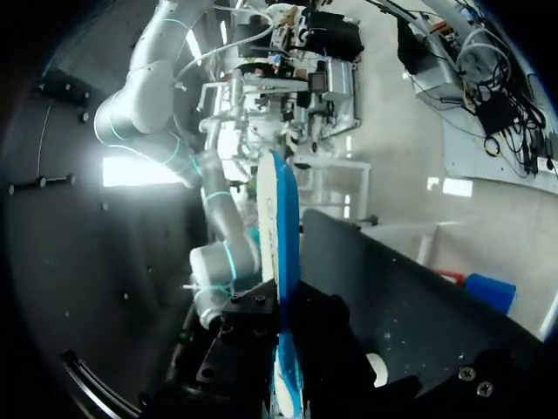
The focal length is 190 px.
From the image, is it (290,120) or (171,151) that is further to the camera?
(290,120)

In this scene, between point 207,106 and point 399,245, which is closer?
point 399,245

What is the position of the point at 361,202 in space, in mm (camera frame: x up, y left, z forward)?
(101, -658, 1485)

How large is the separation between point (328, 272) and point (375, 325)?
232 millimetres

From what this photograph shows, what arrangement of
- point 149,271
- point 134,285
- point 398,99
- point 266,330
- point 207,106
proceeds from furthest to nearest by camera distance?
point 207,106
point 149,271
point 134,285
point 398,99
point 266,330

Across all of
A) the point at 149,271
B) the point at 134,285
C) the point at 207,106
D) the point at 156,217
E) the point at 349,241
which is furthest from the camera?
the point at 207,106

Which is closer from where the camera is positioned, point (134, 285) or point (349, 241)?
point (349, 241)

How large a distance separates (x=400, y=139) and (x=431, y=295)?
3.903ft

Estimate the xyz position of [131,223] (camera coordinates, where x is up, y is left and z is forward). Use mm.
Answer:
(-147, 2468, 2206)

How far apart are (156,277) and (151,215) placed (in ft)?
4.02

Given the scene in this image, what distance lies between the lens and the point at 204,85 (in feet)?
4.68

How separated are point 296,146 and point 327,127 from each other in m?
1.52

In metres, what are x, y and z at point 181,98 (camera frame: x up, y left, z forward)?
(2.672, 2.360, 3.121)

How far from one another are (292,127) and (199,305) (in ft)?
11.03

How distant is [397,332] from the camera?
0.19 m

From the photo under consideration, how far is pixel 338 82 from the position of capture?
1.34 metres

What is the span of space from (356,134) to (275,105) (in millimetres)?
2523

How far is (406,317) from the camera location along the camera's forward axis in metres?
0.18

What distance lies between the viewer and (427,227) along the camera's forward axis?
752 millimetres

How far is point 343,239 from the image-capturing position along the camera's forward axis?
0.40m

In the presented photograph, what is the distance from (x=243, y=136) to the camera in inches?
76.10

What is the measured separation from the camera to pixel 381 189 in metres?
1.25

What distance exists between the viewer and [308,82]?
1426mm
